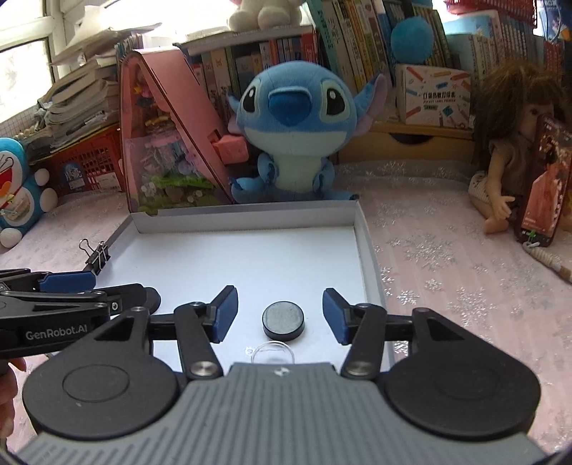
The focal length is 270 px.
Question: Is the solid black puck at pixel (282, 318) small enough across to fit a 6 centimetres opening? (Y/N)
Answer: Y.

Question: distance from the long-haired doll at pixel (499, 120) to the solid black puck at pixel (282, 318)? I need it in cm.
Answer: About 36 centimetres.

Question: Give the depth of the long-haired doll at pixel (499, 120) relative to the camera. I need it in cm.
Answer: 24 centimetres, roughly.

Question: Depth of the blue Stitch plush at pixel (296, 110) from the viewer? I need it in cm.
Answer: It's about 26 centimetres away.

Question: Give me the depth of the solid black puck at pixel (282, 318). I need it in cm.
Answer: 20 centimetres.

